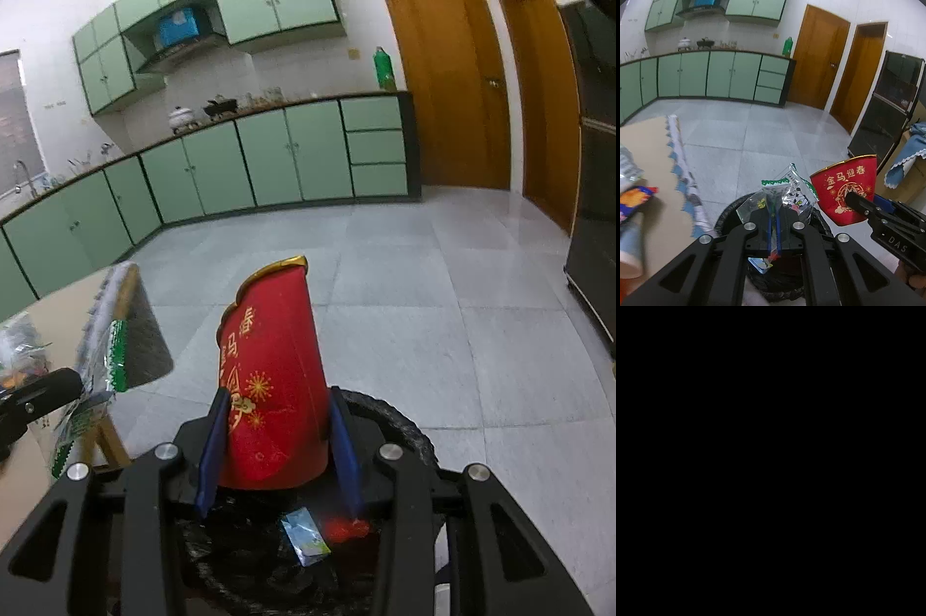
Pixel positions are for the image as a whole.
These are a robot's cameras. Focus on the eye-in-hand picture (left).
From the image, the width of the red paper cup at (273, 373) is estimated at 41mm.
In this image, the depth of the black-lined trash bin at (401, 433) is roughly 342mm.
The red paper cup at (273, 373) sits 101mm from the camera.
